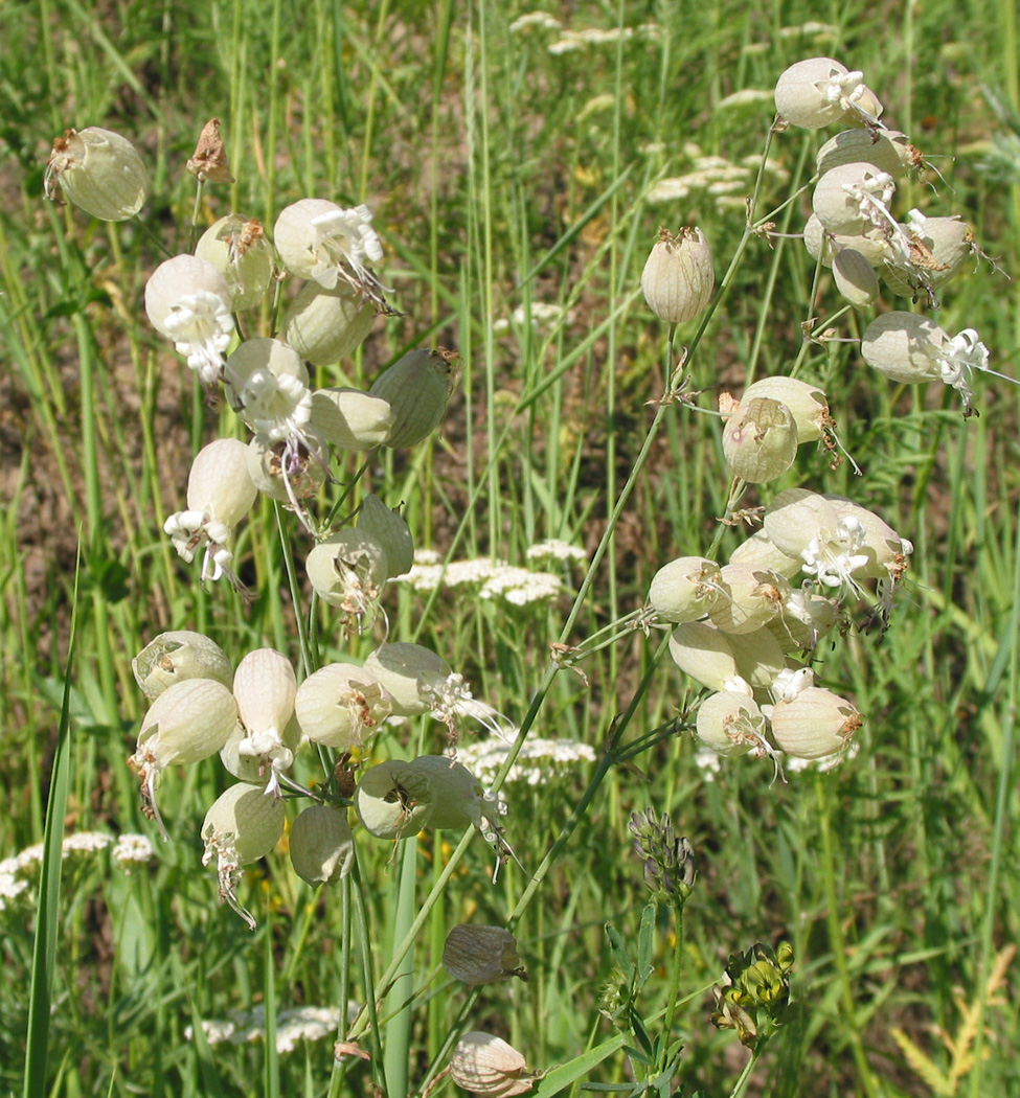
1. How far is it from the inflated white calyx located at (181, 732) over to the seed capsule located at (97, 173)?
8.6 centimeters
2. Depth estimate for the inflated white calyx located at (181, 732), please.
23.0 centimeters
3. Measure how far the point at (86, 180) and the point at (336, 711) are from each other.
9.0 centimeters
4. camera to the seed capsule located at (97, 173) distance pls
24.8 centimeters
